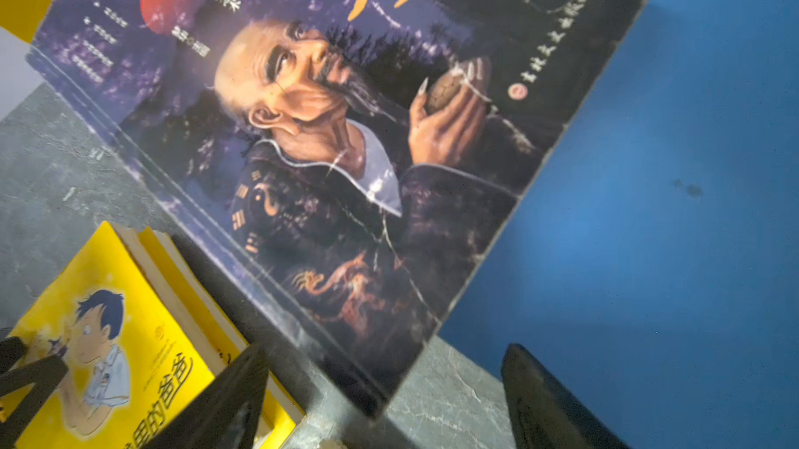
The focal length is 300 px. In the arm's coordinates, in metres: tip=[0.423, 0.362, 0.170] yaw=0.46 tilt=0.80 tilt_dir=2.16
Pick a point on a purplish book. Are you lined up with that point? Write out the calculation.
Purplish book: at (322, 123)
Going straight down, the gripper lands at: (379, 362)
Error right in the image ~ -0.017 m
Error up in the image ~ 0.072 m
Image right, in the arm's axes = (cos(yaw), sin(yaw)) = (cos(0.46), sin(0.46)) = (0.896, 0.444)
Image up, in the arm's axes = (-sin(yaw), cos(yaw)) = (-0.444, 0.896)
Move = error right * image right + error up * image up = -0.017 * (0.896, 0.444) + 0.072 * (-0.444, 0.896) = (-0.047, 0.057) m
Target = tip + move = (0.423, 0.362) + (-0.047, 0.057) = (0.376, 0.419) m
Length of the move = sqrt((-0.047)**2 + 0.057**2) = 0.074 m
Lined up (within 0.02 m)? 0.074 >= 0.02, so no
